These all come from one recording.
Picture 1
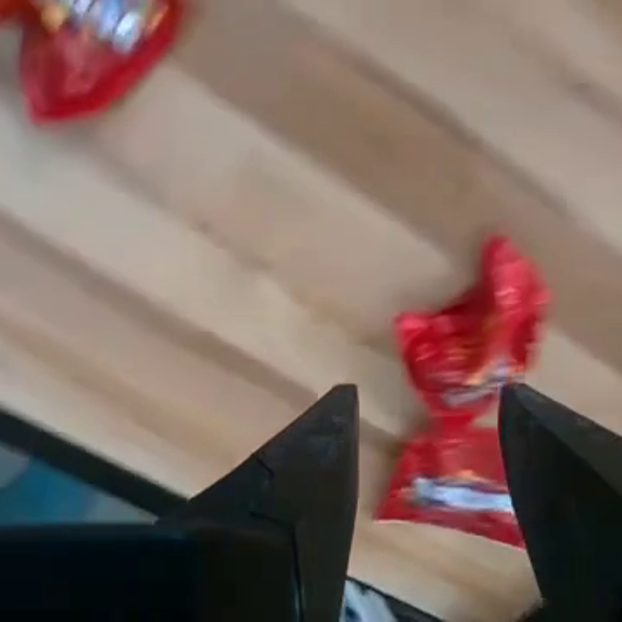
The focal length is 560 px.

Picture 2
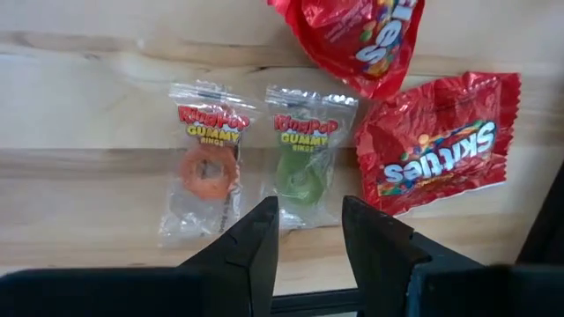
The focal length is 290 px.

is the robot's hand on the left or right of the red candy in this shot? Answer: left
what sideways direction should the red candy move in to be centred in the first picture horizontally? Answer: left
